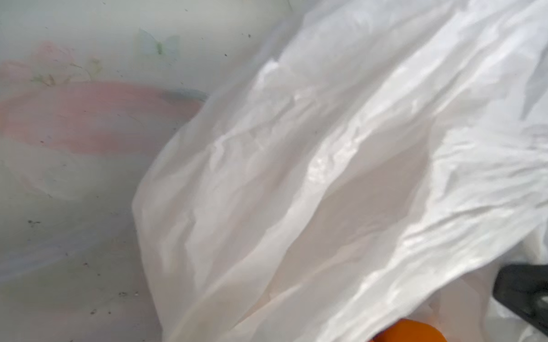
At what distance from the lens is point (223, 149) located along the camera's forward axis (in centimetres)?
9.5

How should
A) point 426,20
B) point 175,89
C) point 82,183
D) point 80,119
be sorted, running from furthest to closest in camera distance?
point 175,89 → point 80,119 → point 82,183 → point 426,20

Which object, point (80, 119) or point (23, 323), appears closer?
point (23, 323)

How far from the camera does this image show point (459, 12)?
0.244 feet

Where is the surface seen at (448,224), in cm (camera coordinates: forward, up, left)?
(7.4, -1.3, -4.4)

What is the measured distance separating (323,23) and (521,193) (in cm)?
6.5

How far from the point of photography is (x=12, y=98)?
0.287 meters

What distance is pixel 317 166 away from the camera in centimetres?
7.8

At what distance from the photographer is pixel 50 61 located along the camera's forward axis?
315mm

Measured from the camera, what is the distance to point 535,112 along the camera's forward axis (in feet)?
0.252

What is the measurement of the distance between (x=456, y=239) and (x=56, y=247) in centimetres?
27.0

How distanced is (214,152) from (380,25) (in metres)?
0.055

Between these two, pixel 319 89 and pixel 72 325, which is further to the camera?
pixel 72 325

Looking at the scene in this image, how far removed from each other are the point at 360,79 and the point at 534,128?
4.6cm

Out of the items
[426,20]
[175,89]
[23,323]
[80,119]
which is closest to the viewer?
[426,20]

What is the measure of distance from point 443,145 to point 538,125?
0.085 ft

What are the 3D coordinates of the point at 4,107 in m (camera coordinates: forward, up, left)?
(0.281, 0.047, 0.226)

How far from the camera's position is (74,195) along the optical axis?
0.258 m

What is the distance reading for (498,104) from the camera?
0.076 meters

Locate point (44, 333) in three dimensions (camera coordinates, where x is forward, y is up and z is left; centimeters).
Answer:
(20.7, -10.7, 16.0)

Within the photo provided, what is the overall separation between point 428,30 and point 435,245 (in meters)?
0.048

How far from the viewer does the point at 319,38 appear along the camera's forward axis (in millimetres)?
83
